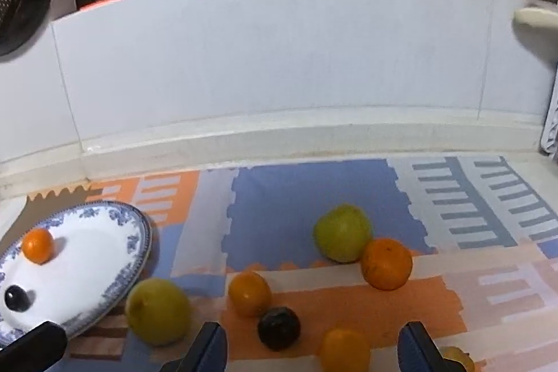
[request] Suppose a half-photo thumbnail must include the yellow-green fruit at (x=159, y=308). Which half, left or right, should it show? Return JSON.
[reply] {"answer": "left"}
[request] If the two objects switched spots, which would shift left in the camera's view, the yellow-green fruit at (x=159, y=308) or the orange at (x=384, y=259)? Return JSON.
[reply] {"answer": "the orange"}
